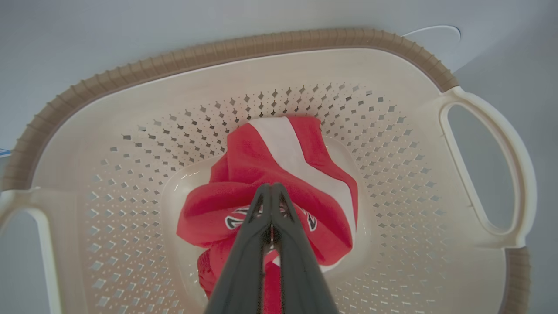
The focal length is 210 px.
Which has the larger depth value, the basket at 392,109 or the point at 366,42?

the basket at 392,109

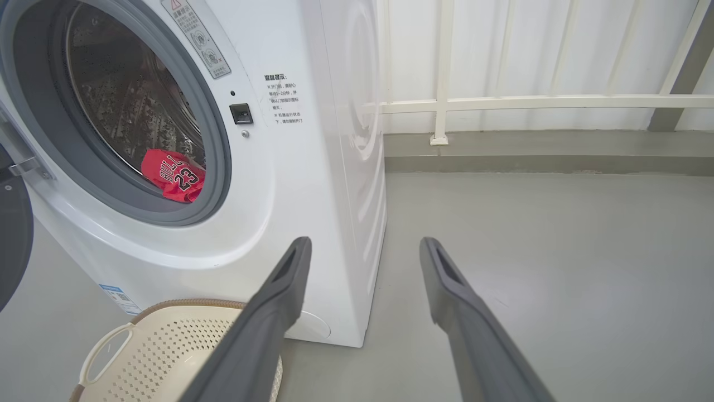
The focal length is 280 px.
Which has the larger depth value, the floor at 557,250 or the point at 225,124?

the floor at 557,250

